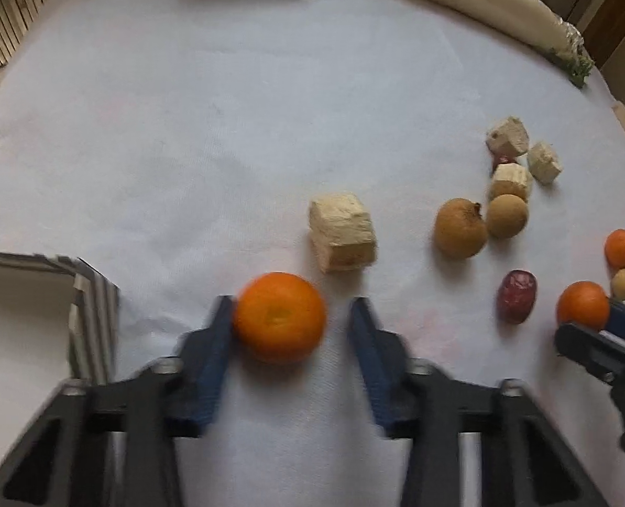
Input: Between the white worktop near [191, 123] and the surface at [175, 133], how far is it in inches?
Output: 0.4 inches
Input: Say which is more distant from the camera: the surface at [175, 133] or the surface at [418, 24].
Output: The surface at [418, 24]
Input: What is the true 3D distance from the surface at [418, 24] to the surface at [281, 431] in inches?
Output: 12.9 inches
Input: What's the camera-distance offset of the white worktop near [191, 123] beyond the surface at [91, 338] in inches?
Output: 2.5 inches
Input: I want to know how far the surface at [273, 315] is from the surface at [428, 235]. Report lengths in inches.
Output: 3.6 inches
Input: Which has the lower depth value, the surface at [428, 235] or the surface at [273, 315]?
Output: The surface at [273, 315]
